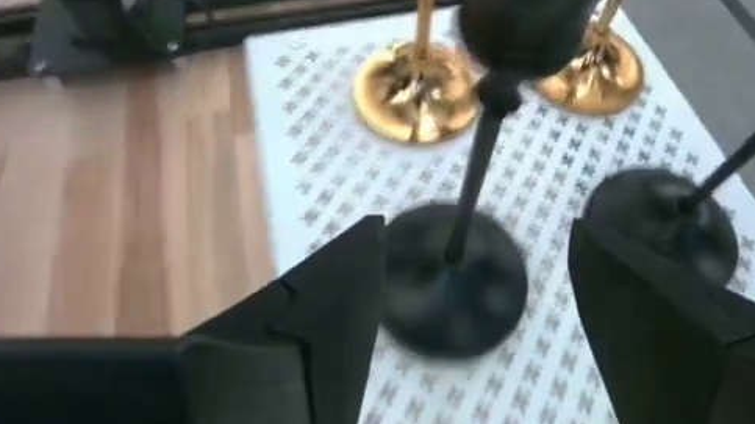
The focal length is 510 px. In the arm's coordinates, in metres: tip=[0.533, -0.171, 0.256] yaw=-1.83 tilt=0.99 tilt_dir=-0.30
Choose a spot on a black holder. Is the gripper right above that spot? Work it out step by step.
Black holder: pixel (654, 210)
Where the gripper would land: (440, 358)
Error right in the picture ~ 0.092 m
Error up in the picture ~ 0.060 m
Picture right, in the arm's axes = (cos(yaw), sin(yaw)) = (cos(-1.83), sin(-1.83)) = (-0.256, -0.967)
Picture up, in the arm's axes = (-sin(yaw), cos(yaw)) = (0.967, -0.256)
Move = error right * picture right + error up * picture up = 0.092 * (-0.256, -0.967) + 0.060 * (0.967, -0.256) = (0.034, -0.104) m
Goal = tip + move = (0.533, -0.171) + (0.034, -0.104) = (0.567, -0.275) m
Length of the move = sqrt(0.034**2 + (-0.104)**2) = 0.109 m
Lined up (within 0.02 m)? 0.109 >= 0.02, so no
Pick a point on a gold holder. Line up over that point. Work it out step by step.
Gold holder: pixel (594, 86)
Where the gripper would land: (440, 358)
Error right in the picture ~ 0.081 m
Error up in the picture ~ 0.137 m
Picture right, in the arm's axes = (cos(yaw), sin(yaw)) = (cos(-1.83), sin(-1.83)) = (-0.256, -0.967)
Picture up, in the arm's axes = (-sin(yaw), cos(yaw)) = (0.967, -0.256)
Move = error right * picture right + error up * picture up = 0.081 * (-0.256, -0.967) + 0.137 * (0.967, -0.256) = (0.112, -0.113) m
Goal = tip + move = (0.533, -0.171) + (0.112, -0.113) = (0.645, -0.284) m
Length of the move = sqrt(0.112**2 + (-0.113)**2) = 0.159 m
Lined up already (within 0.02 m)? 0.159 >= 0.02, so no
